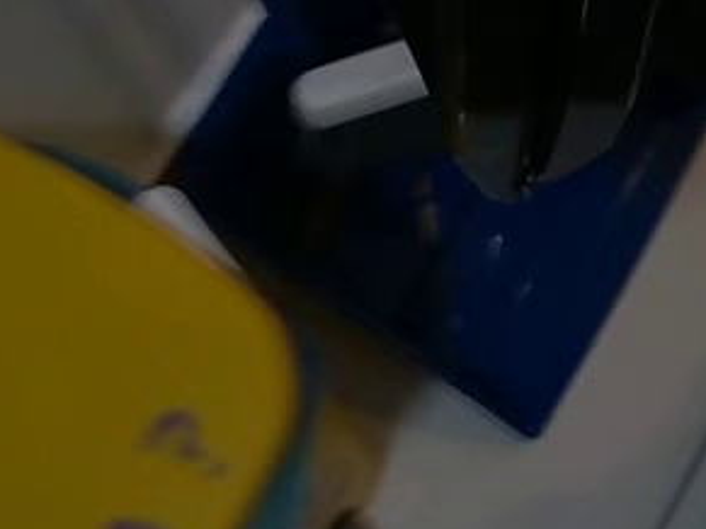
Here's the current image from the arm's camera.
Q: Work out how far the point at [583, 129] is from the camera's viewpoint. Reply in plain English.
A: Approximately 0.082m.
Q: Give the depth of the point at [496, 168] relative to the camera. Reply in plain English.
A: I'd estimate 0.091m.
Q: How far away does the point at [615, 120] sit from the point where this was shot? Reply in plain English.
A: I'd estimate 0.081m.
